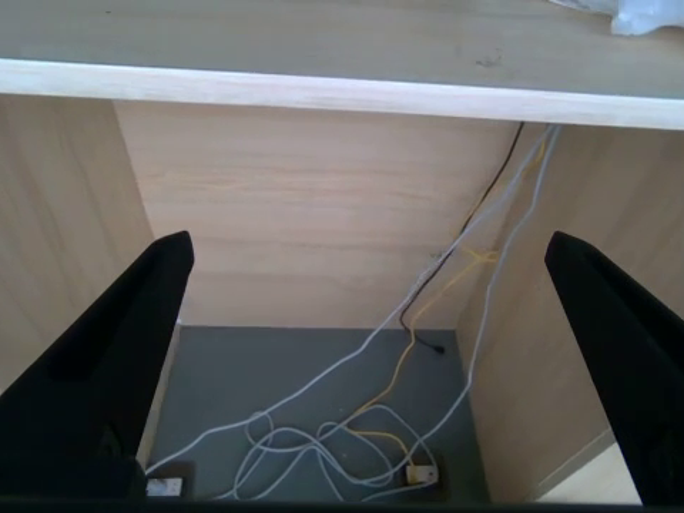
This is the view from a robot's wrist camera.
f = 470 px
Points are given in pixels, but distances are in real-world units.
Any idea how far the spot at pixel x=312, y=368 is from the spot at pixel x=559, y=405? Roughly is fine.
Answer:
0.60 meters
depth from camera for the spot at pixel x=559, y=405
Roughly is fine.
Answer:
0.79 meters
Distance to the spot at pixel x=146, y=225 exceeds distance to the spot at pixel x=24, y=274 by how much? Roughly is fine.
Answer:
0.40 meters
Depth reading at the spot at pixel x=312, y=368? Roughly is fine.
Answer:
1.19 meters
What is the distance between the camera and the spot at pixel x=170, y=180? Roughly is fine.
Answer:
0.91 meters
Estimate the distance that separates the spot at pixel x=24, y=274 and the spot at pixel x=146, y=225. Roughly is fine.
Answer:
0.41 meters
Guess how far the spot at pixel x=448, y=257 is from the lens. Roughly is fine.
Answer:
1.08 meters
